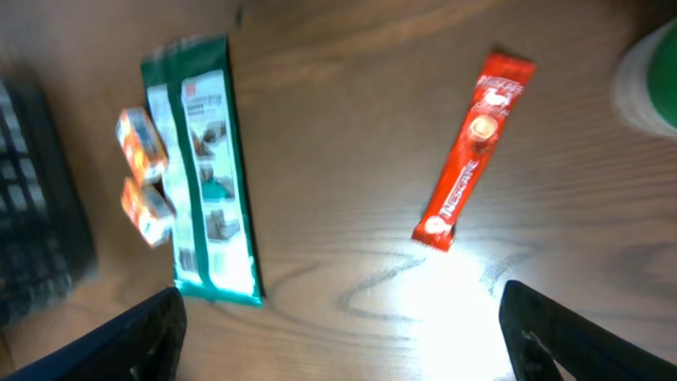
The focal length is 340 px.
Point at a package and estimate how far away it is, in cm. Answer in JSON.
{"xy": [186, 77], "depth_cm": 37.5}
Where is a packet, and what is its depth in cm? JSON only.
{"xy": [506, 72], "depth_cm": 24.8}
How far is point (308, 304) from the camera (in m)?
0.369
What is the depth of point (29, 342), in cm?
72.4
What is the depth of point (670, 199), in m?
0.221
